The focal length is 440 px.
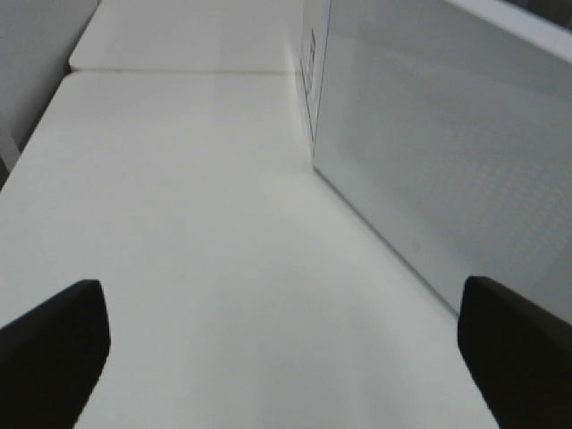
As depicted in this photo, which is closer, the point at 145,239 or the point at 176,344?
the point at 176,344

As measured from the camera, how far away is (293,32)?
777mm

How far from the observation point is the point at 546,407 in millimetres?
86

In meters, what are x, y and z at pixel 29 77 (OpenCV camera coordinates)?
(-0.376, -0.174, 0.658)

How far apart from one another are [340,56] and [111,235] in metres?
0.29

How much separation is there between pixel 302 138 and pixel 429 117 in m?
0.24

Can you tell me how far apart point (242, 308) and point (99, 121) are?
1.150 ft

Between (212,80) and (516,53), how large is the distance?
0.47m

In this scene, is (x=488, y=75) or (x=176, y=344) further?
(x=176, y=344)

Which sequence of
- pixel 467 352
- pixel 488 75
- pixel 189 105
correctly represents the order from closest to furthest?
pixel 467 352, pixel 488 75, pixel 189 105

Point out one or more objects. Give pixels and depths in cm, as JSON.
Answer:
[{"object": "door", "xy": [447, 152], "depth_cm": 34.9}]

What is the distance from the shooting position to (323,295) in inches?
16.24

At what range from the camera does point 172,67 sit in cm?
69.2

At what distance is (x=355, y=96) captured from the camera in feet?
1.41

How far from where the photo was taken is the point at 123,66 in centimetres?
69.3

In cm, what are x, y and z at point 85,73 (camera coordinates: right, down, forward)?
(-30.2, -18.4, 67.6)

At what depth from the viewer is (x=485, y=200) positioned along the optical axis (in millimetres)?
332

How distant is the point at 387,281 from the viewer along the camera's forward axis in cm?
42.4
